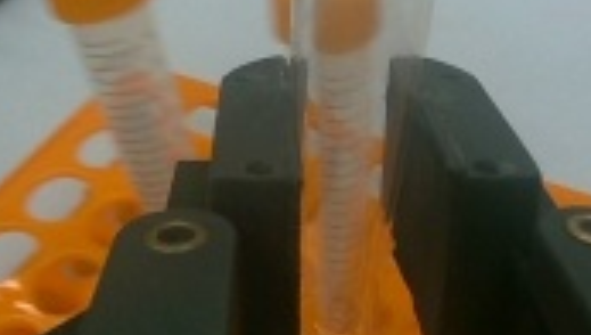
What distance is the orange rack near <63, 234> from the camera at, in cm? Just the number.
19.7

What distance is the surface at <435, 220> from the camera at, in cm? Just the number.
8.1

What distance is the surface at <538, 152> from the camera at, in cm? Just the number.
27.7

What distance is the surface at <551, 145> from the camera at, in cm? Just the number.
27.8

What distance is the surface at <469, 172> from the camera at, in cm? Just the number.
7.5

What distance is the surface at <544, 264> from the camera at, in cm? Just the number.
7.3

